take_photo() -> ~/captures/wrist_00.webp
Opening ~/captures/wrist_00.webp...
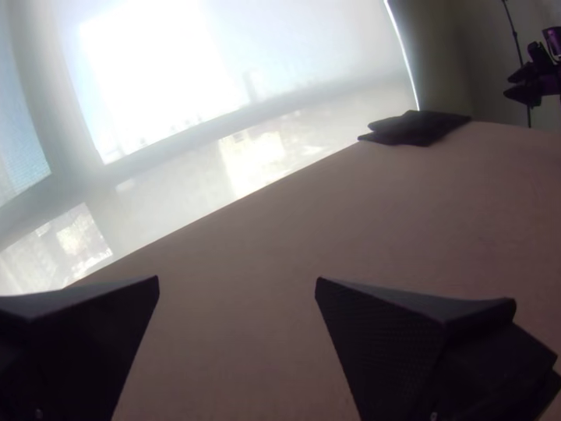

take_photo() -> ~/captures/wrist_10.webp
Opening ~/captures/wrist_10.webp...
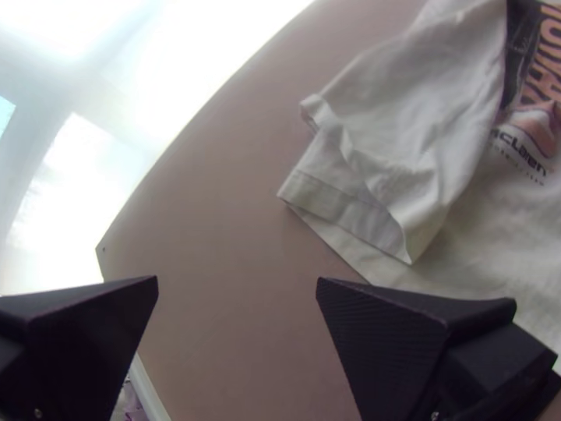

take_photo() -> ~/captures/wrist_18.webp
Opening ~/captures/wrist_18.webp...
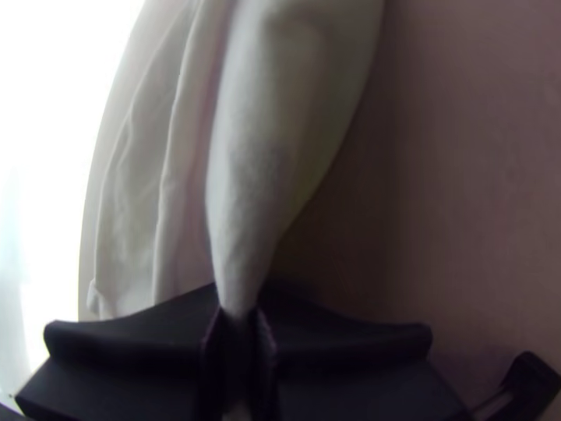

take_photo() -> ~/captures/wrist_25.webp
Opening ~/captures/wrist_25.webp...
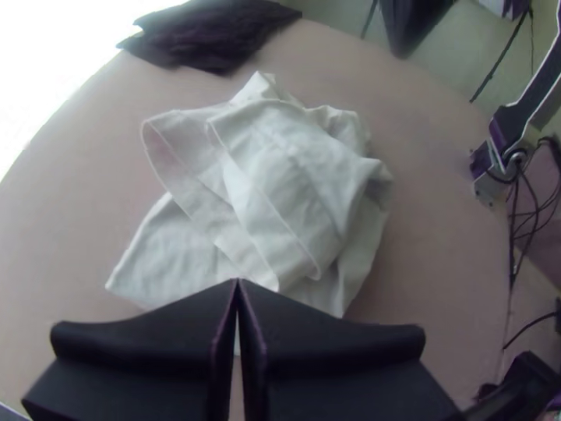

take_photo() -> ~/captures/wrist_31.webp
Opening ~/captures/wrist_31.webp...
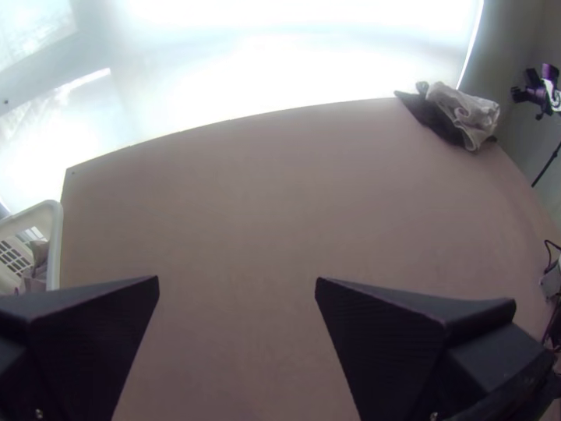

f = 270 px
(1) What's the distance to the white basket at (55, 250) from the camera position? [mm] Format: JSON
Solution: {"answer_mm": 333}
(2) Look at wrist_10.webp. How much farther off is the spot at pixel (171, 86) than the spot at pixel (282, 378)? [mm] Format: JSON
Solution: {"answer_mm": 263}
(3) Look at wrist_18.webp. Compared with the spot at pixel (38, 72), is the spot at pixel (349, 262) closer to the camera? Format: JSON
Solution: {"answer": true}
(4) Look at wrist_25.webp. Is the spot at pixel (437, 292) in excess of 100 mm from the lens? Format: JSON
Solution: {"answer": true}
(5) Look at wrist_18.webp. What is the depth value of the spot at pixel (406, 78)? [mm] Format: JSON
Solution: {"answer_mm": 75}
